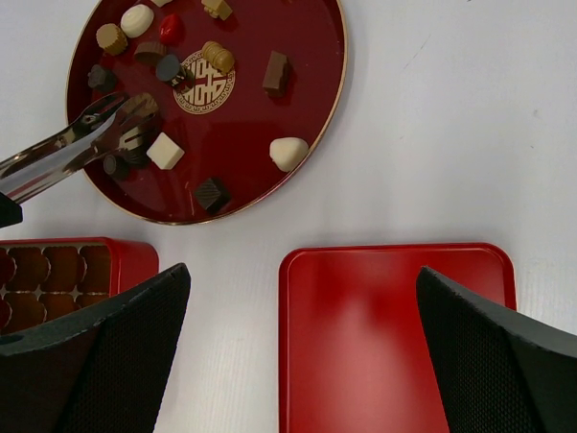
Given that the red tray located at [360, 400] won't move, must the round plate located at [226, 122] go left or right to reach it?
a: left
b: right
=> b
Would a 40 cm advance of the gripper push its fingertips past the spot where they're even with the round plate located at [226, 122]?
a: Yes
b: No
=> a
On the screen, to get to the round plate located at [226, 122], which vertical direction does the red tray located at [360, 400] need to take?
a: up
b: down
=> a
